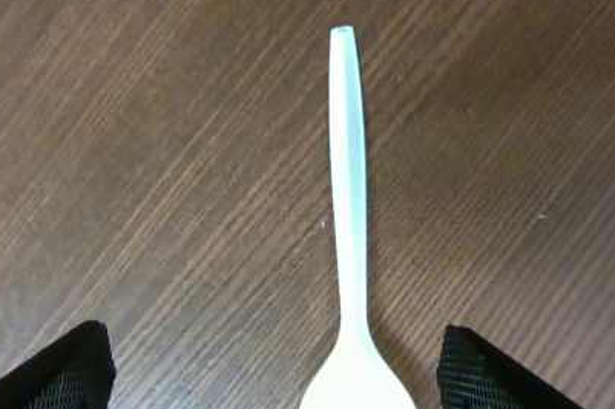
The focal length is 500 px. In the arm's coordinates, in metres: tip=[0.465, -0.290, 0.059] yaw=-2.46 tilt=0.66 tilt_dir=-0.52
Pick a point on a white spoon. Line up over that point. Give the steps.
White spoon: pixel (356, 406)
Where the gripper would land: (333, 311)
Offset right in the image ≈ 0.008 m
Offset up in the image ≈ -0.027 m
Image right, in the arm's axes = (cos(yaw), sin(yaw)) = (cos(-2.46), sin(-2.46)) = (-0.777, -0.630)
Image up, in the arm's axes = (-sin(yaw), cos(yaw)) = (0.630, -0.777)
Move = offset right × image right + offset up × image up = 0.008 × (-0.777, -0.630) + (-0.027) × (0.630, -0.777) = (-0.023, 0.016) m
New position = tip + move = (0.465, -0.290) + (-0.023, 0.016) = (0.442, -0.274) m
Distance to move = √((-0.023)² + 0.016²) = 0.028 m
Already lined up (within 0.02 m)? 0.028 ≥ 0.02, so no
